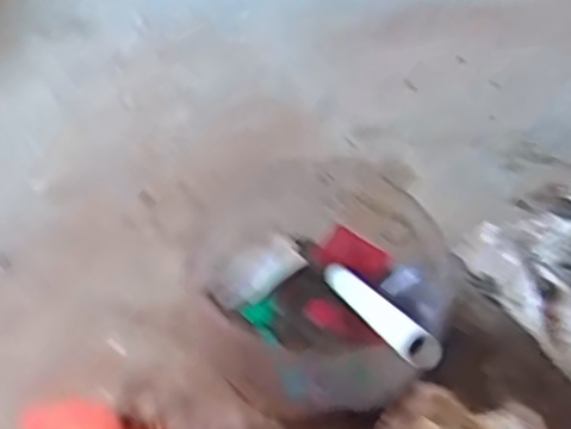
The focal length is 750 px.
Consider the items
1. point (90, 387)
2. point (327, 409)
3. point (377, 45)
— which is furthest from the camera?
point (377, 45)

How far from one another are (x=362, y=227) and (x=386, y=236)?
27mm

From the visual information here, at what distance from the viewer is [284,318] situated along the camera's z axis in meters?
0.76

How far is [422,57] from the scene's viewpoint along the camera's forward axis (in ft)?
3.69

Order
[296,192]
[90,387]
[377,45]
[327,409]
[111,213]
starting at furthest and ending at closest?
[377,45]
[111,213]
[296,192]
[90,387]
[327,409]

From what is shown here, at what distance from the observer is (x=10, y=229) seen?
0.86 metres

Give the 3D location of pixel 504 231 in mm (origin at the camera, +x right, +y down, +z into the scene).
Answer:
(251, 19, 878)

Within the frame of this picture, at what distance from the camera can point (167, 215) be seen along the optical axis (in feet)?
2.91

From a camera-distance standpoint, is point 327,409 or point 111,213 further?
point 111,213

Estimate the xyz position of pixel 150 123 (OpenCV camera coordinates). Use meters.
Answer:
(-0.180, -0.122, 0.993)

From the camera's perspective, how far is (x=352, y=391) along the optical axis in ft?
2.14

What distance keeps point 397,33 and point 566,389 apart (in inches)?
23.54

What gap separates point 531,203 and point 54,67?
661 mm

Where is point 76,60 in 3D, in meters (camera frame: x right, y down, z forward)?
(-0.298, -0.221, 1.055)

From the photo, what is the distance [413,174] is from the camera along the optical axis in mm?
951

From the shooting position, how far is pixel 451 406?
2.203ft

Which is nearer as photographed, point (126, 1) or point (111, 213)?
point (111, 213)

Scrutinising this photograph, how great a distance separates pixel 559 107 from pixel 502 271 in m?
0.37

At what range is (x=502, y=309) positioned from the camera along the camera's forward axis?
2.632 feet

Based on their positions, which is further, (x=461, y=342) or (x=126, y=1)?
(x=126, y=1)

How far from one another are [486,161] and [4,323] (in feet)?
2.01

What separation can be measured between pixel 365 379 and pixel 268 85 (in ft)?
1.73

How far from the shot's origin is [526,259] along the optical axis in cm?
85.0
